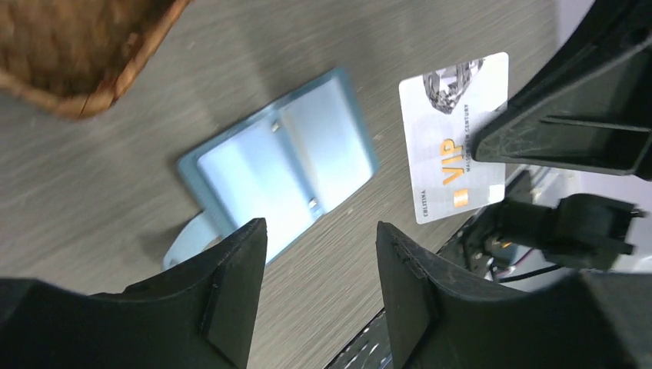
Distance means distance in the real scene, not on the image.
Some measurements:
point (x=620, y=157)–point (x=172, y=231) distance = 26.4 cm
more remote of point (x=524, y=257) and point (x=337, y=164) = Point (x=524, y=257)
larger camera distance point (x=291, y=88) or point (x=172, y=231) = Point (x=291, y=88)
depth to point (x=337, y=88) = 27.7 cm
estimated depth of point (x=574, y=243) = 38.7 cm
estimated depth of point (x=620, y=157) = 16.9 cm
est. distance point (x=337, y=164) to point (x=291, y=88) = 7.2 cm
